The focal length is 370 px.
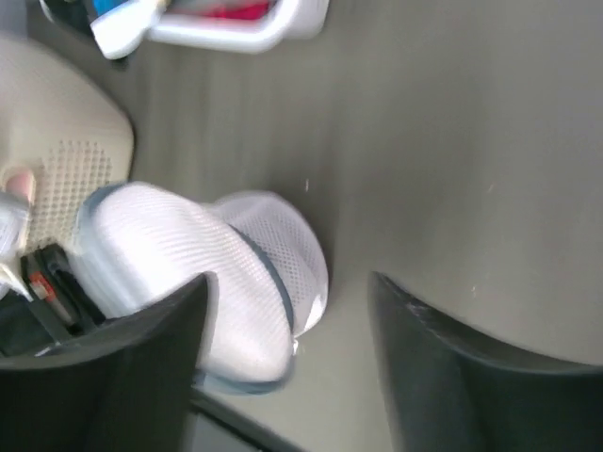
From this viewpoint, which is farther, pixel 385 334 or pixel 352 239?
pixel 352 239

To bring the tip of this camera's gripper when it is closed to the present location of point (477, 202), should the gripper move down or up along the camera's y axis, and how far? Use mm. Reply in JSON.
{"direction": "up", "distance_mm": 42}

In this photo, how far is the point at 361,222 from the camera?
355 millimetres

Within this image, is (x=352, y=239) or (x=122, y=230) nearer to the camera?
(x=122, y=230)

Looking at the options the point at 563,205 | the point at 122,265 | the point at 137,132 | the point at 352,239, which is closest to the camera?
the point at 122,265

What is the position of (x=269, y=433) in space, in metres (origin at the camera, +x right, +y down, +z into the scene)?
(-0.039, 0.253, 0.454)

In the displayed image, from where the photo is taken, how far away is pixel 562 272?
0.275 meters

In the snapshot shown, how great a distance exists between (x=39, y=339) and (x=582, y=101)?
433 millimetres

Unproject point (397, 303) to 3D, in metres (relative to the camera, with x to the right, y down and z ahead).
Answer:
(0.028, 0.022, 0.108)

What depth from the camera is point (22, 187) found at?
40.2 centimetres

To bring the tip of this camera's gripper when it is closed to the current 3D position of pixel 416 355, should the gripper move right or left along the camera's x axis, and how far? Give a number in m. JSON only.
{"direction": "right", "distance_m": 0.032}

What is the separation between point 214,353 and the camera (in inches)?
9.67

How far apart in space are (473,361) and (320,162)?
1.040 ft

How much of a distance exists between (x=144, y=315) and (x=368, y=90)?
0.299 m

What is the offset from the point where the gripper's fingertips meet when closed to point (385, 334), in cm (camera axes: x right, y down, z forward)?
(3.2, 1.5, -2.7)

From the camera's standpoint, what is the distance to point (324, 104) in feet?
1.176

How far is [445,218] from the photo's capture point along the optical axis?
31.5cm

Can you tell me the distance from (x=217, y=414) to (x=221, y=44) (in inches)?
17.90

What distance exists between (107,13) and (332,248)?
0.949ft

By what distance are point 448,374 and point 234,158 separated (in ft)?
1.262

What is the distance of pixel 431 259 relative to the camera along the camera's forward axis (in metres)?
0.324

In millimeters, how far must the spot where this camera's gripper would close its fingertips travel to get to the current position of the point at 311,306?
192

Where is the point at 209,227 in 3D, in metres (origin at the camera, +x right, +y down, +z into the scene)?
(-0.064, -0.001, 0.257)

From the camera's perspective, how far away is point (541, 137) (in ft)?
0.893

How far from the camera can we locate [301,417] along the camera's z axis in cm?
42.3

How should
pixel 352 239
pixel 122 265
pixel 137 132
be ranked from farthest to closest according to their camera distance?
pixel 137 132 > pixel 352 239 > pixel 122 265

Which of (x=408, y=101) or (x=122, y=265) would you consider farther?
(x=408, y=101)
